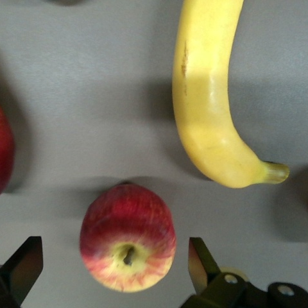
Question: Which vertical way does the arm shift, in its camera's picture, to aim straight at the apple seen at x=128, y=235?
Answer: Up, as the camera sees it.

Question: how far left or right do the fingers have to go to be in line with the apple seen at x=128, y=235
Answer: About 0.008 meters right.

Question: camera to the apple seen at x=128, y=235 distance pls
Answer: The apple seen at x=128, y=235 sits about 0.159 meters away.

